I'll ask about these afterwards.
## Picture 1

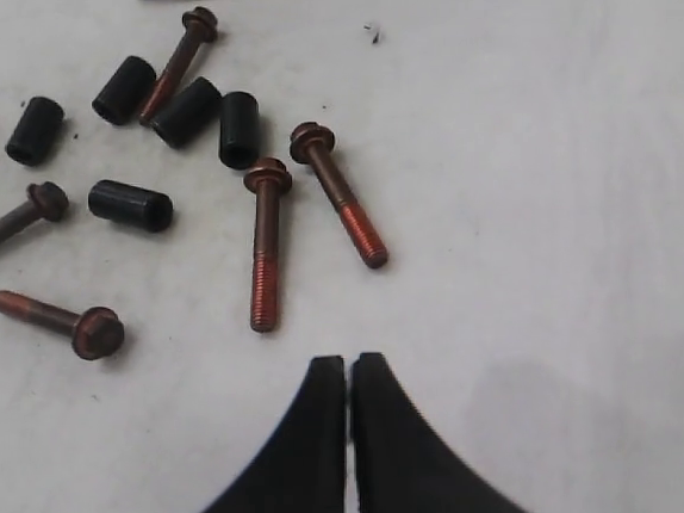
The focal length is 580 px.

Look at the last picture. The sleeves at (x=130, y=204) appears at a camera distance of 0.25 meters.
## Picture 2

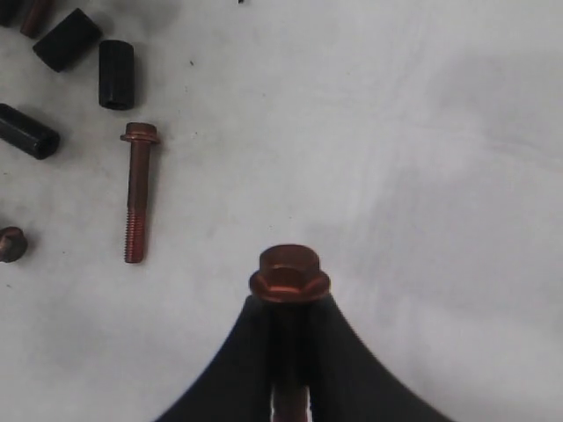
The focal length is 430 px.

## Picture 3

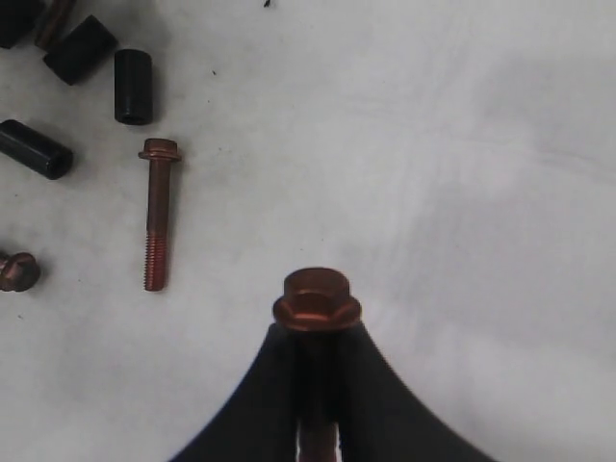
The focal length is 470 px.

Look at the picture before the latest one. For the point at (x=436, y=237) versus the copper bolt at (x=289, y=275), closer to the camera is the copper bolt at (x=289, y=275).
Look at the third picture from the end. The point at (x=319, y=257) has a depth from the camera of 0.23 meters.
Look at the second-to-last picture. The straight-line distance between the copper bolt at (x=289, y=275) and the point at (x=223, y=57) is 0.18 meters.
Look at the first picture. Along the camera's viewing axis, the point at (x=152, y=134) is 0.29 meters out.
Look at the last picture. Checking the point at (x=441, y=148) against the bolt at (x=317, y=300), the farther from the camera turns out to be the point at (x=441, y=148).
